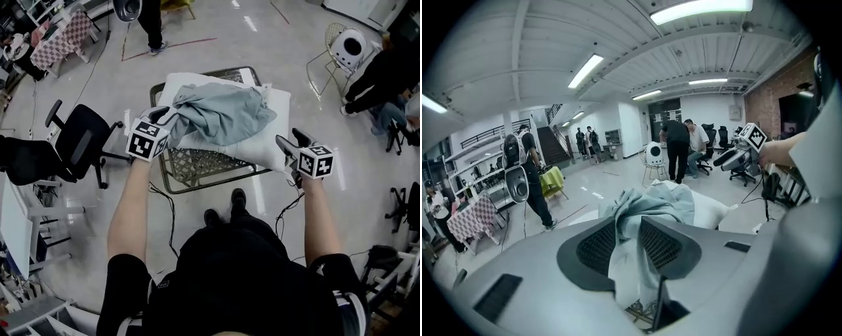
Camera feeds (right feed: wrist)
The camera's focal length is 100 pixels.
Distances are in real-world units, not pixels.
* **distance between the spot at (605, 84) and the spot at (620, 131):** 6.1 feet
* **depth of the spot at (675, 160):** 5.6 feet
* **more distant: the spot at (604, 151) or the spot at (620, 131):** the spot at (604, 151)
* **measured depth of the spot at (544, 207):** 3.5 feet
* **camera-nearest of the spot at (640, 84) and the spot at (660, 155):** the spot at (660, 155)
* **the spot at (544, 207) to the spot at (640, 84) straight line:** 14.5 feet
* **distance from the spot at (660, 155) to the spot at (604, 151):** 11.2 feet
